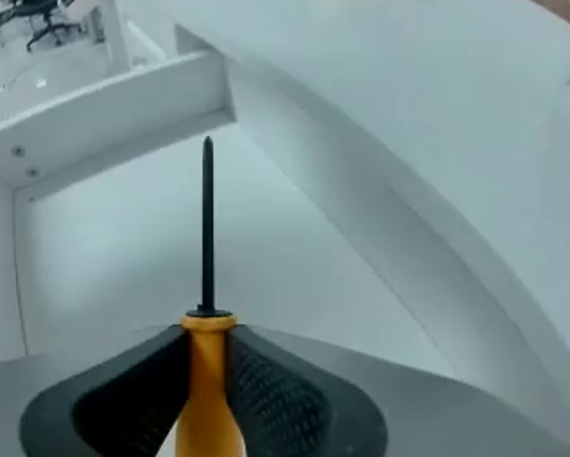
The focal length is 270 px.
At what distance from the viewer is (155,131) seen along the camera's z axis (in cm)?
28.5

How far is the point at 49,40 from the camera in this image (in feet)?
5.57

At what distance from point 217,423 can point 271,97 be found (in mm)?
246

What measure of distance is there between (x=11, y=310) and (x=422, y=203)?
11.42 inches

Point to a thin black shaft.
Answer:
(207, 223)

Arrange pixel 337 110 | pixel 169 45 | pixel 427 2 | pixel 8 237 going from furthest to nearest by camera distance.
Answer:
pixel 427 2, pixel 169 45, pixel 8 237, pixel 337 110

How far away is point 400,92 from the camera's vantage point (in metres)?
0.17

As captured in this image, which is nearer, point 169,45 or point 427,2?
point 169,45

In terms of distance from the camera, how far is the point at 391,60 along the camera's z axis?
0.633ft

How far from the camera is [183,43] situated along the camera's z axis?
25.4cm

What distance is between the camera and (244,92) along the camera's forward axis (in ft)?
0.88

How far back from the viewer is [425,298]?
0.648 ft

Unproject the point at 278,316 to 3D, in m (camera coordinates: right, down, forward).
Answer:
(-0.003, 0.066, 0.205)

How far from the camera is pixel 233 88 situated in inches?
11.08

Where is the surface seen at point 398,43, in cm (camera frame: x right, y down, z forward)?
(11.4, -16.3, 21.8)

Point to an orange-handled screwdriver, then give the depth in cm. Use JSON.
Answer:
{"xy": [210, 422], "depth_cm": 9.7}

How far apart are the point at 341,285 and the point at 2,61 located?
3.47 m

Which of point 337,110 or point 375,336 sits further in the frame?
point 375,336

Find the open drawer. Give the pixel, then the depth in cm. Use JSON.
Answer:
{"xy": [99, 250], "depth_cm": 19.9}

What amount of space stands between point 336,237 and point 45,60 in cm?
285.7
